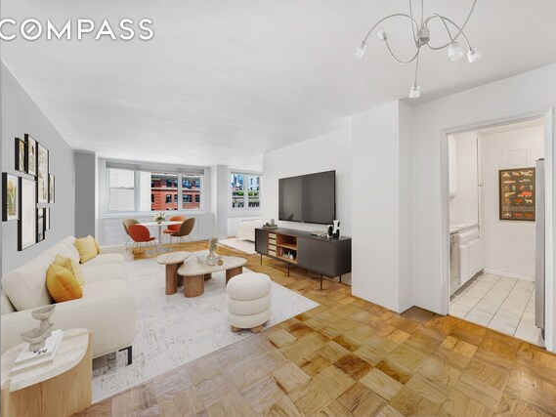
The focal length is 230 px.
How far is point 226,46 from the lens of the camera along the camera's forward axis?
5.95 feet

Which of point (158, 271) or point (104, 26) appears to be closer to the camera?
point (104, 26)

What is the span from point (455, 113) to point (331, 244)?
2148mm

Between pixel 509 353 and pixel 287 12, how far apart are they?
3.22m

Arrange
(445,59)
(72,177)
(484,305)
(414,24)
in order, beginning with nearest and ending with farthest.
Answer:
1. (414,24)
2. (445,59)
3. (484,305)
4. (72,177)

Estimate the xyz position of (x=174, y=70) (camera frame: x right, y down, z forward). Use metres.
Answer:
(-0.93, -1.25, 2.19)

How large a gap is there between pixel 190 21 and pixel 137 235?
541 centimetres

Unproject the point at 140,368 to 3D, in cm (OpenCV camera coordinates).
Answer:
(-109, 128, 194)

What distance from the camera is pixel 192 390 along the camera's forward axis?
1711 mm

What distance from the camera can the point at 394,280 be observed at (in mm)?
2755

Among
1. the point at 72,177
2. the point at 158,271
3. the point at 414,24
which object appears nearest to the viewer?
the point at 414,24

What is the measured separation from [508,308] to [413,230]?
4.85ft

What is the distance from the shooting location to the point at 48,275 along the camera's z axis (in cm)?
200

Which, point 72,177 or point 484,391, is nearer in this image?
point 484,391

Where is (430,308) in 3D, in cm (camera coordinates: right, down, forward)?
(186, 121, 274)

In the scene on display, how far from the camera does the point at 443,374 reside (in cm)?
175

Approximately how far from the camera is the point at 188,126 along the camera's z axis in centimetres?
382

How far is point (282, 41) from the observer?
1731mm

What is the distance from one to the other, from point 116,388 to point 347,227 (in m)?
3.23

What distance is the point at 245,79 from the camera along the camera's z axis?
2.30 meters

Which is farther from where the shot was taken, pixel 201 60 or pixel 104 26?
pixel 201 60

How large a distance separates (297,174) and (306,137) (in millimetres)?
800

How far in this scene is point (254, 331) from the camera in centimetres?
241
